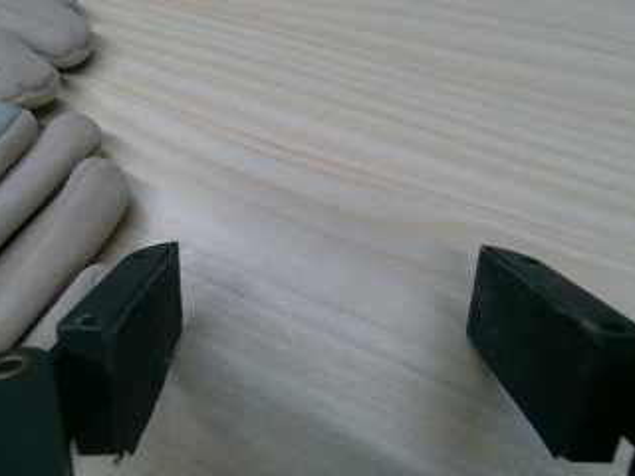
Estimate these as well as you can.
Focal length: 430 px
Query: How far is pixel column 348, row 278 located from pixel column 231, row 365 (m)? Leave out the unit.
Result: 0.037
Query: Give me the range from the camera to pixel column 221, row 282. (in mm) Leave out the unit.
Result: 112
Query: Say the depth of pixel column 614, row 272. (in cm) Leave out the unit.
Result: 12.0
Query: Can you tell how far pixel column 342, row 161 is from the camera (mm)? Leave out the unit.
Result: 135
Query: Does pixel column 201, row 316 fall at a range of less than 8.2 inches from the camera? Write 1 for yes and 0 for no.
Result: 1
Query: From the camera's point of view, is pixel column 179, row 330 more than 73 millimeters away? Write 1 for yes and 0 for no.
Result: 1
